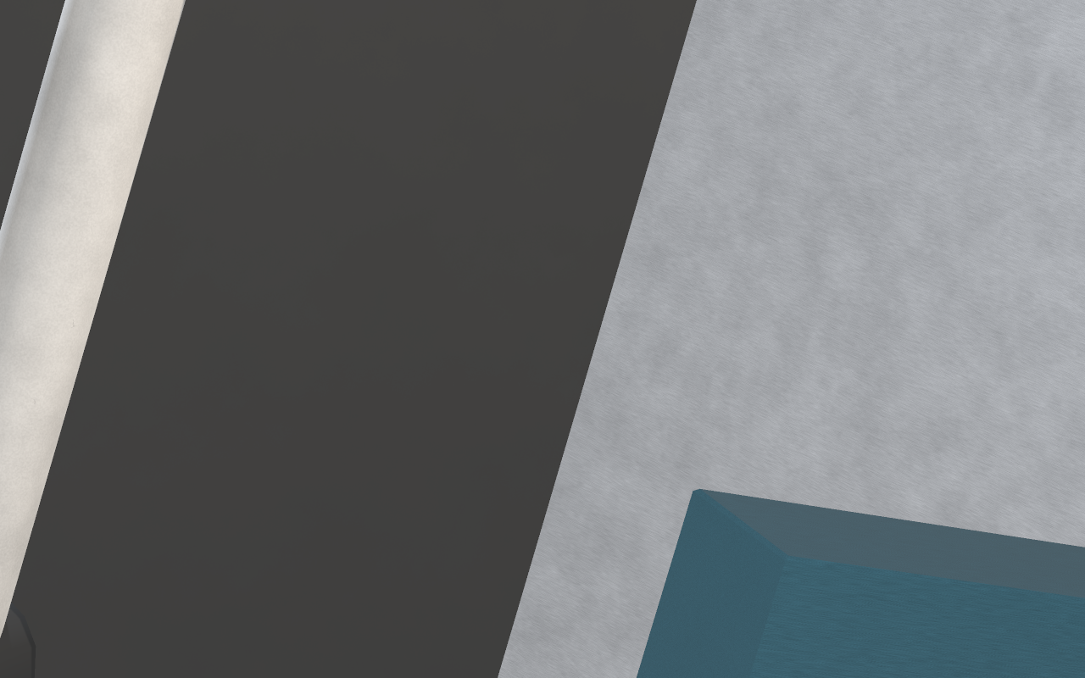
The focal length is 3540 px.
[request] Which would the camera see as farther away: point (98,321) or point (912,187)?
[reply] Point (912,187)
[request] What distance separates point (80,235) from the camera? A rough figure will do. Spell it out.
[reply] Four feet
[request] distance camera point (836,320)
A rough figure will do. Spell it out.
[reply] Thirteen feet
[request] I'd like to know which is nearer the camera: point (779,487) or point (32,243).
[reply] Point (32,243)
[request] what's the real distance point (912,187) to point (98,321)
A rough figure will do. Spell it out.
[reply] Seven feet
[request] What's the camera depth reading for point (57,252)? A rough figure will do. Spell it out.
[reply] Four feet
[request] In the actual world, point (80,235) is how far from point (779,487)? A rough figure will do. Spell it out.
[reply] Nine feet
